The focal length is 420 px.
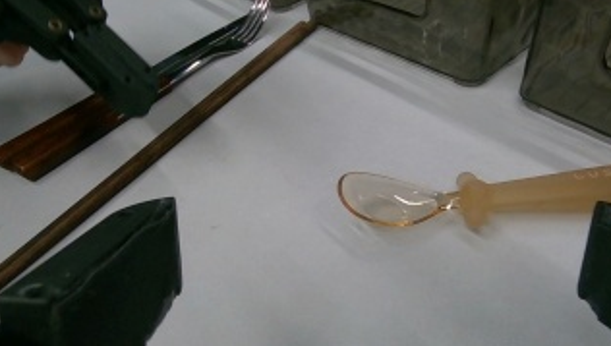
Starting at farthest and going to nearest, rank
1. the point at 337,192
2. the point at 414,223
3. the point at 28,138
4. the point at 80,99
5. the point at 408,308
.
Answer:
the point at 80,99, the point at 28,138, the point at 337,192, the point at 414,223, the point at 408,308

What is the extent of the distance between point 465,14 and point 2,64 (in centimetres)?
22.3

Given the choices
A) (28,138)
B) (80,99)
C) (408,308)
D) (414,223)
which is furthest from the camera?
(80,99)

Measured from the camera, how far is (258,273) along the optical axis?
168 millimetres

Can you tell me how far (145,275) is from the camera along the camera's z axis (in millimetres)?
73

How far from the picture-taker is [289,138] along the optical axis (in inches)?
8.85

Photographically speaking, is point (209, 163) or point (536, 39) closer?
point (536, 39)

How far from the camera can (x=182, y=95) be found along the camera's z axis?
0.274m

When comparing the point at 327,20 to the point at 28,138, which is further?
the point at 327,20

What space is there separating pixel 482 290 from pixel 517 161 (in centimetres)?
7.0

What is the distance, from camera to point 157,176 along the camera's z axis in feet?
0.731

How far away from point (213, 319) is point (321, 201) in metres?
0.066

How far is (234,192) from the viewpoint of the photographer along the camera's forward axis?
8.00 inches

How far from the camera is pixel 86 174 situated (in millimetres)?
234

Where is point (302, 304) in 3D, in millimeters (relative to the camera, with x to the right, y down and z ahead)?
(-1, 48, 154)

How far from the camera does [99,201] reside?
21.4cm

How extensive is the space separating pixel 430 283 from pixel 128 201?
0.148m

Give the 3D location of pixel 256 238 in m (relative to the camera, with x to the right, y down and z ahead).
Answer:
(-0.021, 0.028, 0.181)

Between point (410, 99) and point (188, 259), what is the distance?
0.141 m

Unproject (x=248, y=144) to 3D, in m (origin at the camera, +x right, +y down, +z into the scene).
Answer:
(-0.030, -0.015, 0.228)

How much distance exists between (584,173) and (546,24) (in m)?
0.069

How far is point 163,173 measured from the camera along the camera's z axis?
224 mm

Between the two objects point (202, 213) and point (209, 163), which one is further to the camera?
point (209, 163)
